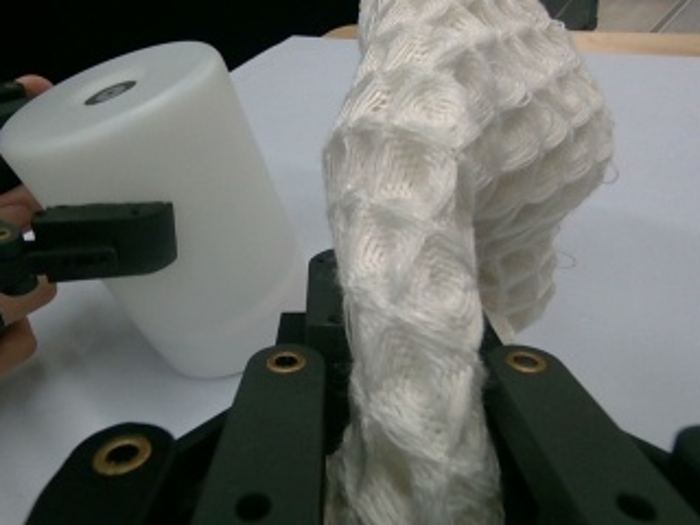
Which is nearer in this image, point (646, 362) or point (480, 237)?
point (480, 237)

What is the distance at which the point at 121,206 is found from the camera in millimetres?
157

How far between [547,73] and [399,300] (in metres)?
0.055

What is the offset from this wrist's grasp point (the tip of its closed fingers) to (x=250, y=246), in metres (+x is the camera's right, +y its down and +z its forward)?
(-0.047, -0.013, 0.083)

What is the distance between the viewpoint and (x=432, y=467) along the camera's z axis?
0.064 m

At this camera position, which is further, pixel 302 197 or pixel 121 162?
pixel 302 197

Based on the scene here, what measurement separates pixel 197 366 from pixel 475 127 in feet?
0.590

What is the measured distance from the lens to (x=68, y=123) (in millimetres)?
152

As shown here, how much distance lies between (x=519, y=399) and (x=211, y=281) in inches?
5.80

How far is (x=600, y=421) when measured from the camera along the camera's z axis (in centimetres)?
6.3

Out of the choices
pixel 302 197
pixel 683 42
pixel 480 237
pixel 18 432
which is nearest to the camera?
pixel 480 237

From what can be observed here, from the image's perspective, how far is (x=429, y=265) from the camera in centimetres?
6.9

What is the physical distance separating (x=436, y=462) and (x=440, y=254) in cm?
2.9

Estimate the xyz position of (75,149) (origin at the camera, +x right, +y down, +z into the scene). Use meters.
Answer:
(-0.086, -0.035, 0.146)

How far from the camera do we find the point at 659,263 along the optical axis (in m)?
0.205

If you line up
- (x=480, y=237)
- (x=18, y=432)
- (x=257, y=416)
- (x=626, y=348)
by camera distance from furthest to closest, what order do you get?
(x=18, y=432) → (x=626, y=348) → (x=480, y=237) → (x=257, y=416)

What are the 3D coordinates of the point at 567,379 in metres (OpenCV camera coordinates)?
(0.033, 0.018, 0.072)

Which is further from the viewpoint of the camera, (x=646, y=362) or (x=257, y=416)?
(x=646, y=362)

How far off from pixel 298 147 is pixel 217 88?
0.641ft

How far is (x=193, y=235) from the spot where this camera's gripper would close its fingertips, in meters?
0.093

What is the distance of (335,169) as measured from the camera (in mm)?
81

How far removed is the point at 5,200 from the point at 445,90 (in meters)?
0.201

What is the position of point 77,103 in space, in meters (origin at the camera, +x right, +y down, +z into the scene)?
(-0.096, -0.056, 0.165)

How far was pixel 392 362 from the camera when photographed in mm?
68

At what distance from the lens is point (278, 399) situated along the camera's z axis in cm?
6.7

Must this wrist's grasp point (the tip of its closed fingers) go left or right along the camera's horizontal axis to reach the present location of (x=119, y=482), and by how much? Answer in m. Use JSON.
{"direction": "left", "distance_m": 0.032}

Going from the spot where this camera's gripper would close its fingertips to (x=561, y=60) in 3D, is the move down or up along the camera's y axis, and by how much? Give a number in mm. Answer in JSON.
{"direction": "up", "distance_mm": 46}
